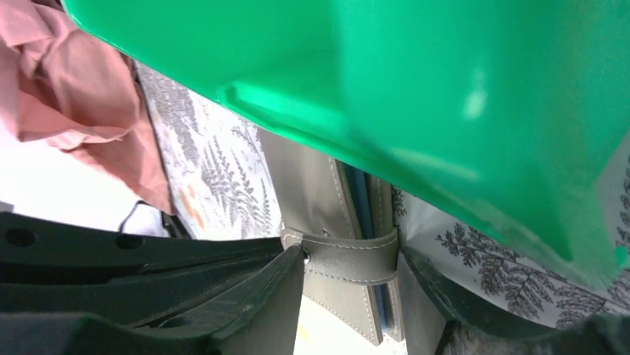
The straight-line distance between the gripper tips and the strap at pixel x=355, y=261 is 0.01 m.
